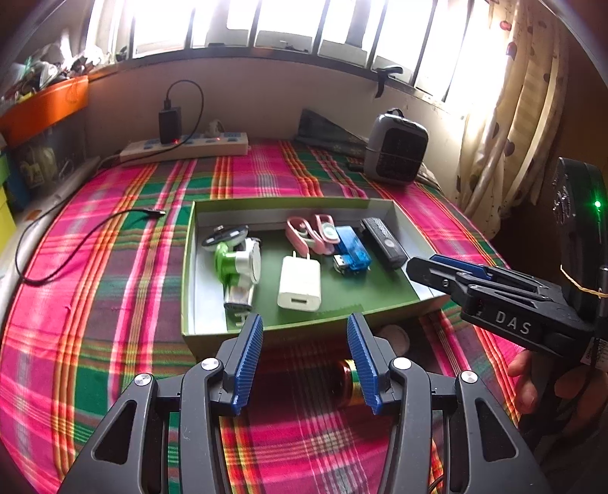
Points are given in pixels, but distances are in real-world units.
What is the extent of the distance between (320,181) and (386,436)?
0.342 m

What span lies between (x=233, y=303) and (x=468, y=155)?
2.172 ft

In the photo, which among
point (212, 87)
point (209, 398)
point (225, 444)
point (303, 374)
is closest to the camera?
point (209, 398)

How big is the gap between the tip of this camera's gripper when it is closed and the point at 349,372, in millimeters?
45

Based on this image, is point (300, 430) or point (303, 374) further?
point (303, 374)

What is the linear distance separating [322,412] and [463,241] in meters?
0.356

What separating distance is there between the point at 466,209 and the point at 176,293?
0.671 metres

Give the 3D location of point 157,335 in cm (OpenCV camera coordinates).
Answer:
(-11.2, 5.9, 14.8)

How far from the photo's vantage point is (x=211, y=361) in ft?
0.254

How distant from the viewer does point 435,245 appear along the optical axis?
30.1 cm

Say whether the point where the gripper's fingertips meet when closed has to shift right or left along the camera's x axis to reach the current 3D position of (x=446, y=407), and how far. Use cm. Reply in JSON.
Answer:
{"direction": "right", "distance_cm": 5.2}

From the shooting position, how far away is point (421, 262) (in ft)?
0.514

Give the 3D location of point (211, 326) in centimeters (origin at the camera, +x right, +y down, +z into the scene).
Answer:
(-6.9, 5.1, 16.2)

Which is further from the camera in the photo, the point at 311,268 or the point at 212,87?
the point at 212,87

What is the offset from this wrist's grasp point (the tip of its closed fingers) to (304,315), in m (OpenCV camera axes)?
(0.001, 0.011, 0.056)

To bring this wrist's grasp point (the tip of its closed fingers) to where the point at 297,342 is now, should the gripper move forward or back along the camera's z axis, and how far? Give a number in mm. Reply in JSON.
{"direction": "forward", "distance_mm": 31}

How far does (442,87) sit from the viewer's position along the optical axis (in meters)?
0.462

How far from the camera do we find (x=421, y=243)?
0.244 m

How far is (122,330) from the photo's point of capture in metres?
0.141

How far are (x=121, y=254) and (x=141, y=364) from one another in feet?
0.411

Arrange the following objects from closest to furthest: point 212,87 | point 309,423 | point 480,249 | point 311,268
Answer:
point 309,423 → point 311,268 → point 480,249 → point 212,87

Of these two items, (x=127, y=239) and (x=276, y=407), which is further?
(x=127, y=239)

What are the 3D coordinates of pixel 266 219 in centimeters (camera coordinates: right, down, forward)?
(-4.0, -4.2, 25.1)

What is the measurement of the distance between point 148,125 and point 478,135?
2.697 ft

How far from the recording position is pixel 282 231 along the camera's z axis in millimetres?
253

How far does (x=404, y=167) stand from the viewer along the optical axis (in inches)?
15.30

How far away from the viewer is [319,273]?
19.6cm
